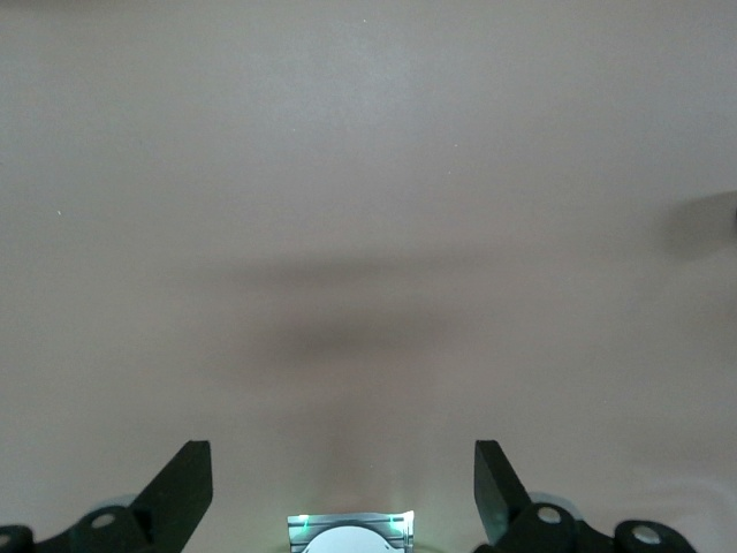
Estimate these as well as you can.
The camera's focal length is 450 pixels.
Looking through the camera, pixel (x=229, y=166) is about 0.54 m away.
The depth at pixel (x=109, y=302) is 0.58 m.
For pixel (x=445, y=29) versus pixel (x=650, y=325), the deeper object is pixel (x=650, y=325).
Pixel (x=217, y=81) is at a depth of 0.51 m.
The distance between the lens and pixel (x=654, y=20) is 0.51 m.
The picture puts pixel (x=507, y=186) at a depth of 0.56 m.
